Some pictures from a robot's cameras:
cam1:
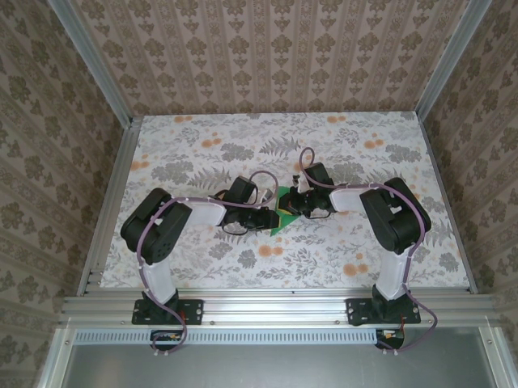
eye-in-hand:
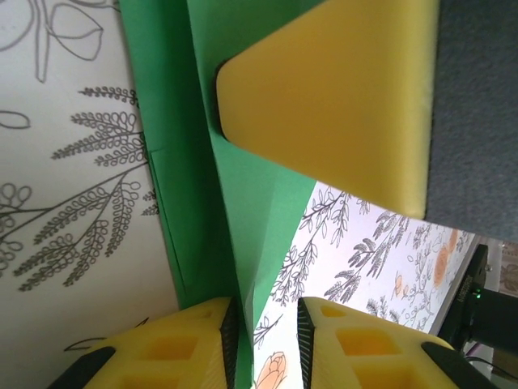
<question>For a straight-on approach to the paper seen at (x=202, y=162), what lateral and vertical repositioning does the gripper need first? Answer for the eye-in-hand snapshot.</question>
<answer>18 millimeters left and 43 millimeters up.</answer>
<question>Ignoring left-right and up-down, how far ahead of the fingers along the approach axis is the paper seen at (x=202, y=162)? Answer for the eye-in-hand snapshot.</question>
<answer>10 millimeters.</answer>
